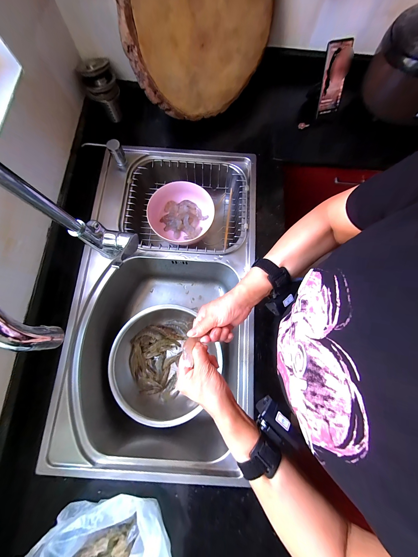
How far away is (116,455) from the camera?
42.6cm

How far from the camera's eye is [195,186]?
55.9cm

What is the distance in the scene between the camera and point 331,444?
172mm

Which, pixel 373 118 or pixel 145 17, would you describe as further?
pixel 373 118

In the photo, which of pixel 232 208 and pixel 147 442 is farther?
pixel 232 208

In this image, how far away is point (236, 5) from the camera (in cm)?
44.8

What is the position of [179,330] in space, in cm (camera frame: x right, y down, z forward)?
(-9.8, 17.4, 65.0)

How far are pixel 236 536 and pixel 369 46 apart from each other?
4.331 ft

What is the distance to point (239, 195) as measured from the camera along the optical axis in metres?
0.577

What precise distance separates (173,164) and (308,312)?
590mm

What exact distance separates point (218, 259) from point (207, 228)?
123 mm

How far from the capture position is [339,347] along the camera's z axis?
18.9cm

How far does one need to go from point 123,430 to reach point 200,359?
40.3cm

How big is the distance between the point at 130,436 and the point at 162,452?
0.113 metres

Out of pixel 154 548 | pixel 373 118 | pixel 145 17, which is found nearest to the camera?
pixel 154 548

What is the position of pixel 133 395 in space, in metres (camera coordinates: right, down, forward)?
(-0.224, 0.347, 0.579)

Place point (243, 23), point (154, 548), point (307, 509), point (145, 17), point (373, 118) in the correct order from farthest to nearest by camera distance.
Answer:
point (373, 118), point (243, 23), point (145, 17), point (154, 548), point (307, 509)

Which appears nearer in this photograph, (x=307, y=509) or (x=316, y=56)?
(x=307, y=509)

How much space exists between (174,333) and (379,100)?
0.912 meters

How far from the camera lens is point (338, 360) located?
0.188 m

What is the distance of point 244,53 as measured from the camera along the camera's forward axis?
0.523 m

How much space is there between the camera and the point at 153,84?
1.491 ft

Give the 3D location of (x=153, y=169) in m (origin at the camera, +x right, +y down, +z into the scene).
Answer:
(-0.169, -0.335, 0.599)
